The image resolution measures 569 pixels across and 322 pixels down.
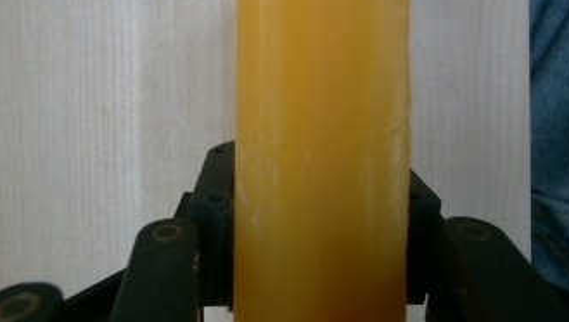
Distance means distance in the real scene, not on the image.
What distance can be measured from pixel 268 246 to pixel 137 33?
9.9 cm

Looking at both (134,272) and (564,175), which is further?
(564,175)

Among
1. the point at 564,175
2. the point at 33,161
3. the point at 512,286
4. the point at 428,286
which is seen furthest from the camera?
the point at 564,175

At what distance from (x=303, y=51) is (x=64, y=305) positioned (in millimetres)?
58

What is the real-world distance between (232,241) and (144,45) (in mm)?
85

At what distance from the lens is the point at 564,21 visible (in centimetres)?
19.6

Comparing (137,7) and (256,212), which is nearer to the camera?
(256,212)

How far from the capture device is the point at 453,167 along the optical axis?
0.14 meters

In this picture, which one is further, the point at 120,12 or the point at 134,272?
the point at 120,12

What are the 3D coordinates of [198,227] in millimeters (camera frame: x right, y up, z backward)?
(-18, -14, -78)

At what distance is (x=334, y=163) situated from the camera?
0.215ft

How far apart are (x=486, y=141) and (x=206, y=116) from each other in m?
0.10

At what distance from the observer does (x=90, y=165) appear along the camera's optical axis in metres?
0.13

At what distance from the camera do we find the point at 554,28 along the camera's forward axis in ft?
0.65

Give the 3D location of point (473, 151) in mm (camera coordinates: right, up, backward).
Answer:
(69, 4, -141)

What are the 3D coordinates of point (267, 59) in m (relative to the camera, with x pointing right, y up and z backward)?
(-0.003, 0.018, -0.065)

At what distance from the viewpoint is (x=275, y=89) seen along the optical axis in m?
0.07

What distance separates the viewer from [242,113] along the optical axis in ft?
0.23

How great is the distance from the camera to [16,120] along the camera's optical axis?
12.6 cm

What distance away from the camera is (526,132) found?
14.2cm

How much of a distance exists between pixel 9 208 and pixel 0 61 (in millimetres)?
52

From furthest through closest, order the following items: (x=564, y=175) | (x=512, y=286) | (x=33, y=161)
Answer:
(x=564, y=175) → (x=33, y=161) → (x=512, y=286)

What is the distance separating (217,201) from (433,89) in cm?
9.6
